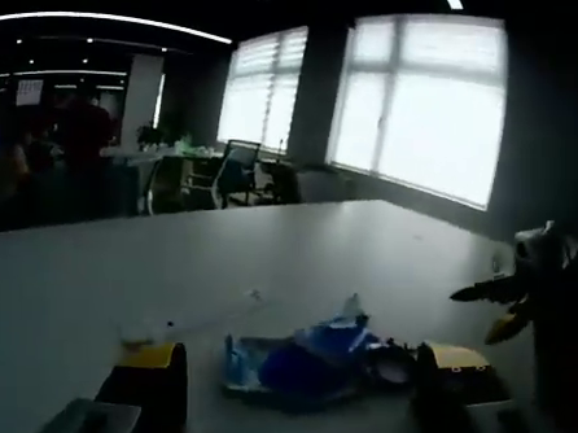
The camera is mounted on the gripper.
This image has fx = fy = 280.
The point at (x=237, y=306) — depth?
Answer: 50.2 centimetres
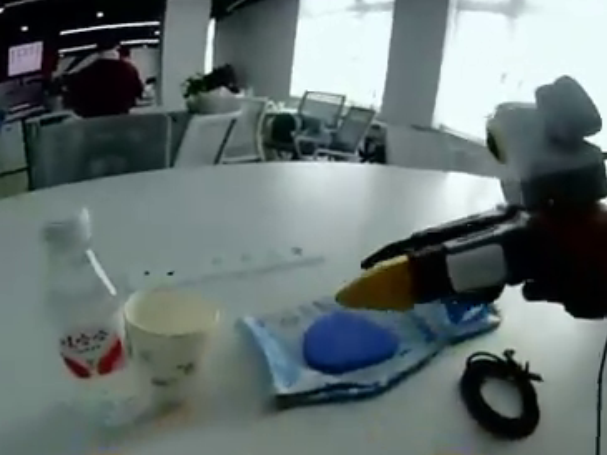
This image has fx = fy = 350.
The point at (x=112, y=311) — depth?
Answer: 20.2 centimetres
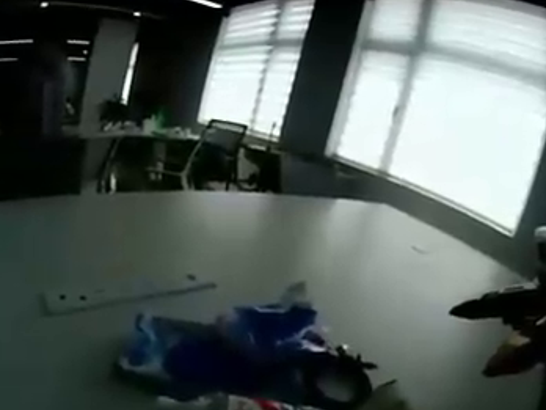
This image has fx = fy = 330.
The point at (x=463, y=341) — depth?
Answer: 51.7 centimetres
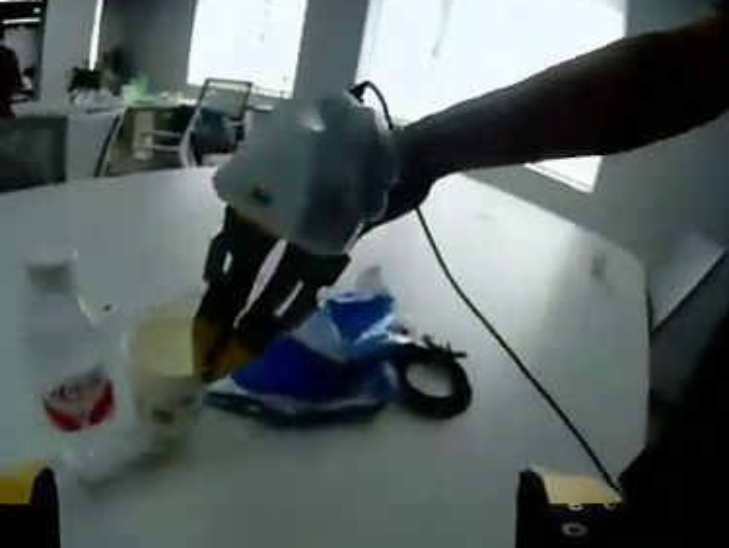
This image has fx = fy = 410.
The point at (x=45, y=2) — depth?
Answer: 301.0 centimetres
